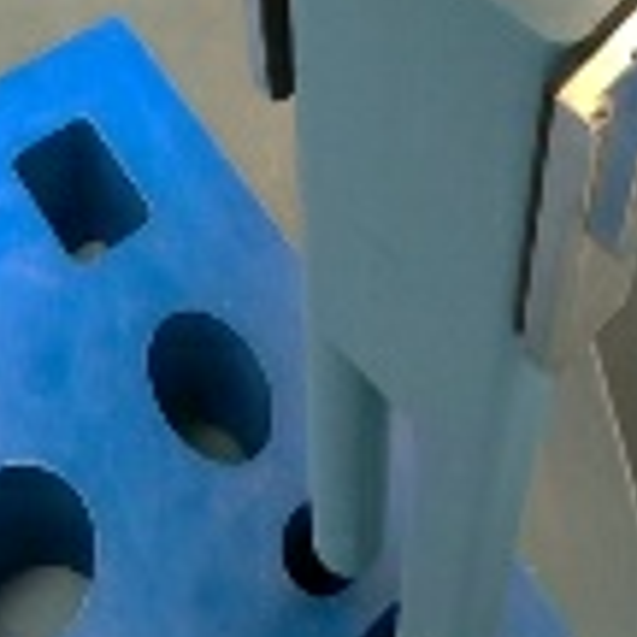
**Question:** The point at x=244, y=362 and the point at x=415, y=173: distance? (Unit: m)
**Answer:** 0.159 m

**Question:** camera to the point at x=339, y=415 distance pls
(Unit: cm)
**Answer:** 20.1 cm

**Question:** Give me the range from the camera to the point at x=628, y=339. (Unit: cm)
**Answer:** 34.6 cm

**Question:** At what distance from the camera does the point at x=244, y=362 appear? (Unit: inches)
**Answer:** 11.5 in

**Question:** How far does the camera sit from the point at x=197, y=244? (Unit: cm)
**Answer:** 30.1 cm

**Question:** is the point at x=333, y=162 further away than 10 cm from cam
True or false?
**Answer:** true

